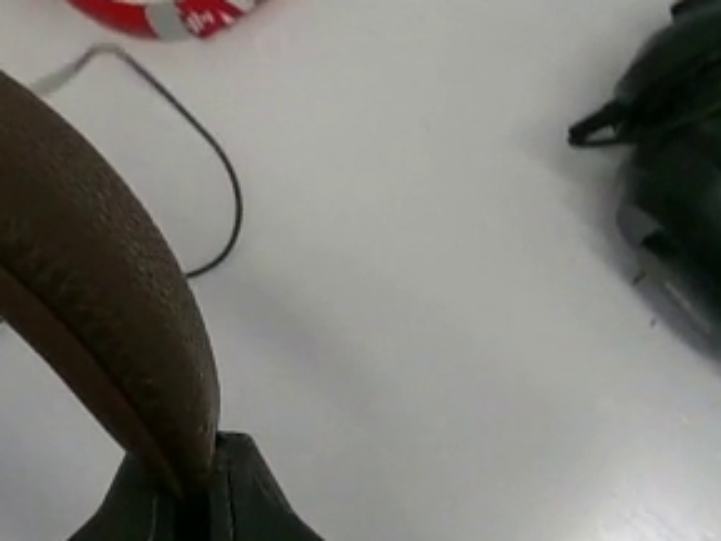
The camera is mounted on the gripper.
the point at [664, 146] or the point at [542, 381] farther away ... The point at [542, 381].
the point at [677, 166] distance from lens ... 14 inches.
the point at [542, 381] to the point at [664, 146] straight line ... 4 inches.
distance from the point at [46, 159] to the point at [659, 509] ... 13 inches.
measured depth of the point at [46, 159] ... 4 inches.
